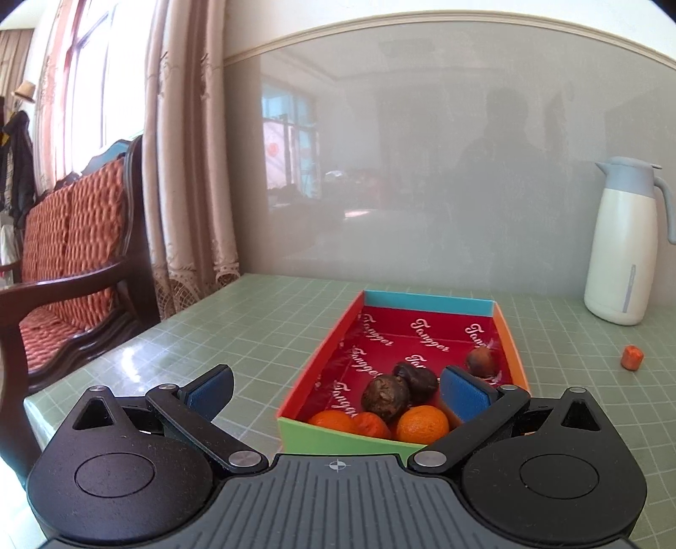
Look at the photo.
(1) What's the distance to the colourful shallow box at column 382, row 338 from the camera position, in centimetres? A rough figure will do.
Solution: 39
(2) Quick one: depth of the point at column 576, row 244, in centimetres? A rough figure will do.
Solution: 46
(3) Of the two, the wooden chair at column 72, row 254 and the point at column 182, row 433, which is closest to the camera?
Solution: point at column 182, row 433
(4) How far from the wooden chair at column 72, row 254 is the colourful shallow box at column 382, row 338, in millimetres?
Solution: 1070
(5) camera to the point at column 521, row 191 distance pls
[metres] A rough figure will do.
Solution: 0.48
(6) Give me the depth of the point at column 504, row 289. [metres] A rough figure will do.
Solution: 0.55
